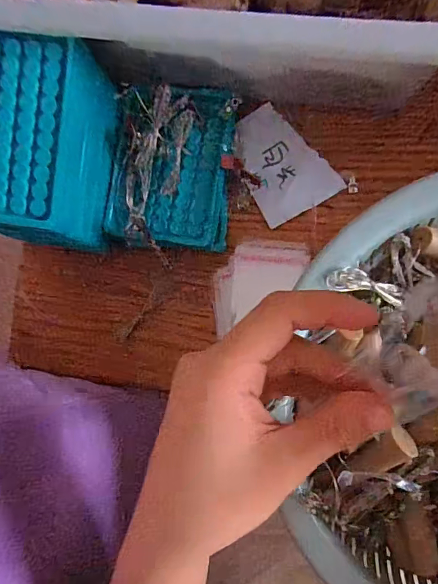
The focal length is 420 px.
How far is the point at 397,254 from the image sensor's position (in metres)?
0.261

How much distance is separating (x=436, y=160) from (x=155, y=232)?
0.822ft

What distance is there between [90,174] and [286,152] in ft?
0.538

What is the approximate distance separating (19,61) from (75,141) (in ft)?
0.189

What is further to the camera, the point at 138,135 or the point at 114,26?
the point at 138,135

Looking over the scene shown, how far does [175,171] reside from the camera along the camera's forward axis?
0.375 metres

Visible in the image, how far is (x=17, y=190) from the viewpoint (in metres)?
0.322

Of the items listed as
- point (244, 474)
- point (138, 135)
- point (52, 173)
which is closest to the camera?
point (244, 474)

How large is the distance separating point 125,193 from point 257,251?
121 mm

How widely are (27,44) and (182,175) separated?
0.429 feet

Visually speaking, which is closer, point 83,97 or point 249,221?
point 83,97

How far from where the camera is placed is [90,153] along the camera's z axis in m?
0.353

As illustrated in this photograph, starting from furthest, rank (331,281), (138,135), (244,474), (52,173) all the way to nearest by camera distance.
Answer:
(138,135)
(52,173)
(331,281)
(244,474)

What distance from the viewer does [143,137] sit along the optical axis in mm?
369

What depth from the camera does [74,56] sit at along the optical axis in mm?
323

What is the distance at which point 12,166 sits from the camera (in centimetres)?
32.4

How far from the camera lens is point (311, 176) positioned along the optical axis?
14.77 inches

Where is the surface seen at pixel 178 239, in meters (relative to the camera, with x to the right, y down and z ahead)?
(-0.033, -0.042, 0.378)

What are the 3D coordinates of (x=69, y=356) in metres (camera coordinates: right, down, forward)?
(-0.137, 0.063, 0.390)

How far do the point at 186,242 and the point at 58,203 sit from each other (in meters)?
0.105

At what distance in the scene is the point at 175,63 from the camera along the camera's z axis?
1.210ft

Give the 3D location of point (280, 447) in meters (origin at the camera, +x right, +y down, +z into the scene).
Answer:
(0.022, 0.057, 0.144)

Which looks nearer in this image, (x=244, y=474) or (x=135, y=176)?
(x=244, y=474)
